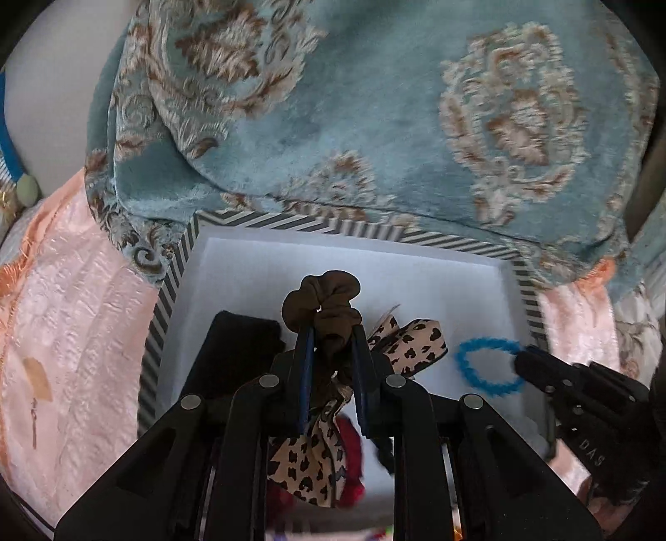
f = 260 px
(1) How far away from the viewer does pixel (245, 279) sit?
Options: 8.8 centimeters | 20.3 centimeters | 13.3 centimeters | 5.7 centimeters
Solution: 20.3 centimeters
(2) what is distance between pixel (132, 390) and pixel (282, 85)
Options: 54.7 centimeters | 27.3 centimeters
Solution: 27.3 centimeters
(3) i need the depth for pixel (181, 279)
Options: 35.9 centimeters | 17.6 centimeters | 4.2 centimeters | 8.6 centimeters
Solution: 17.6 centimeters
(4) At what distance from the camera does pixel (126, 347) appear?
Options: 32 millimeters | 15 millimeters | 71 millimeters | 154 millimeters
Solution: 154 millimeters
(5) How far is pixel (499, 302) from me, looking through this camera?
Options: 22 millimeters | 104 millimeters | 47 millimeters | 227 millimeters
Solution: 227 millimeters
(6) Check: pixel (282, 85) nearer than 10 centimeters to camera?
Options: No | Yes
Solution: No
